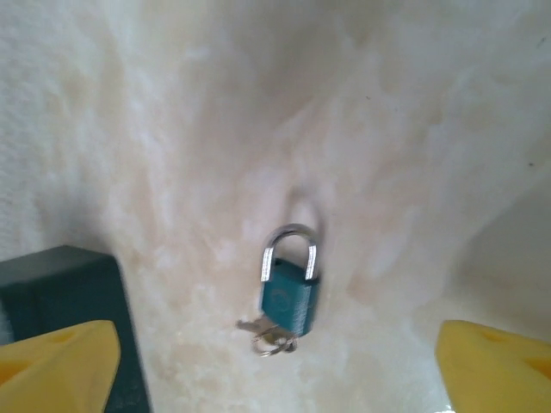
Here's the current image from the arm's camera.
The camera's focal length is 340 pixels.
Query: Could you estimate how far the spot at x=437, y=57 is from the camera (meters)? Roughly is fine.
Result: 0.09
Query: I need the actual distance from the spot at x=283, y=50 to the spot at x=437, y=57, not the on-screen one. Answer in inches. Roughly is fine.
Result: 2
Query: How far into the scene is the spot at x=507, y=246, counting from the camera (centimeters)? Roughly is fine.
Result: 9
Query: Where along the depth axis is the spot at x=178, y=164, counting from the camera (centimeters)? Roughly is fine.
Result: 18
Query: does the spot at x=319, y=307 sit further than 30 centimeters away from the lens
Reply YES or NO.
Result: NO
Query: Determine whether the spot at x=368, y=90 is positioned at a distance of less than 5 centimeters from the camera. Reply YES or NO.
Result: NO
